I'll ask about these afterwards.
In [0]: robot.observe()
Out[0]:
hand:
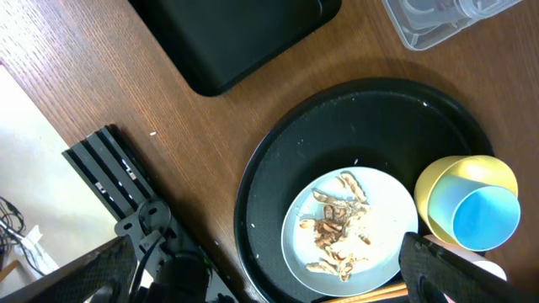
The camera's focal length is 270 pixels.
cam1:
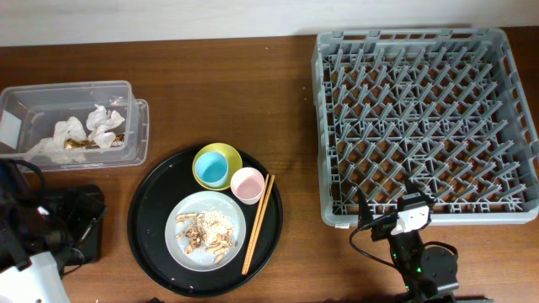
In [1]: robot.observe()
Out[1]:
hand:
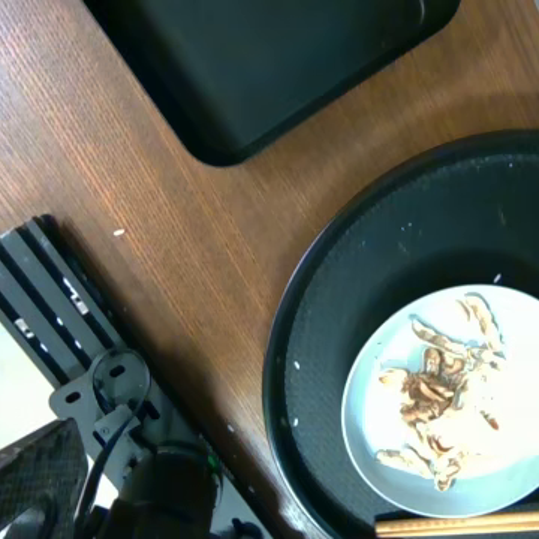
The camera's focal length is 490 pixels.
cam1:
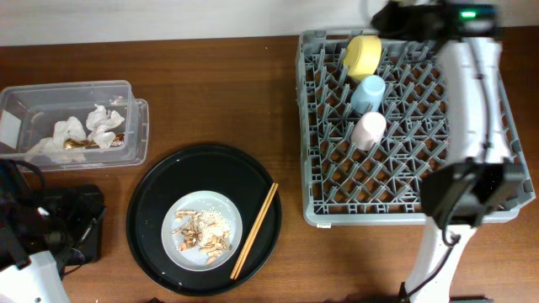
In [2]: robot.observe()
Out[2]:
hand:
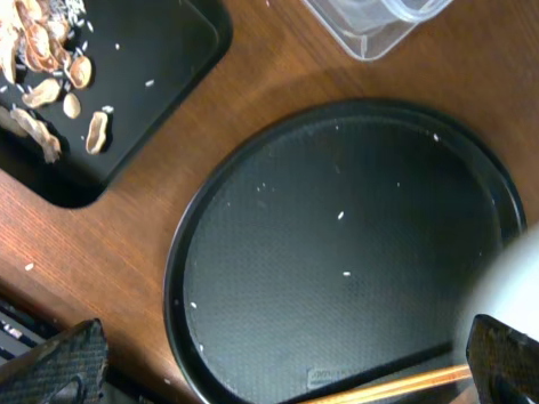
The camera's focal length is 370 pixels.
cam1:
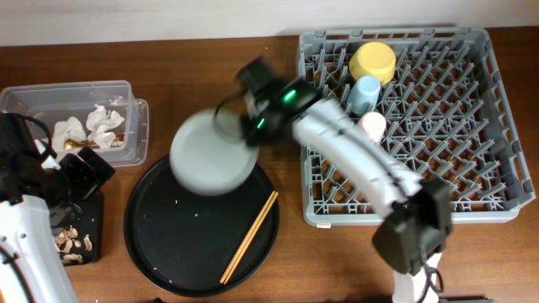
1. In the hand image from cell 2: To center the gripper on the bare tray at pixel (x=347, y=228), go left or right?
Confirmed: right.
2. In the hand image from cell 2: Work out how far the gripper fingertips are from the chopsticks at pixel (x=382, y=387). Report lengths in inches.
About 14.5 inches straight-line.
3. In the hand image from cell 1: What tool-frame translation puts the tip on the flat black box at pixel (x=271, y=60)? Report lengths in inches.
It needs 1.4 inches to the left, 2.2 inches up and 10.7 inches forward.
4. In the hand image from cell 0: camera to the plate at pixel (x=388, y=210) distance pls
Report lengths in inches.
14.9 inches.
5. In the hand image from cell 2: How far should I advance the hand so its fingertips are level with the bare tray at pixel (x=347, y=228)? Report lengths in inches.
That'd be 9.4 inches.
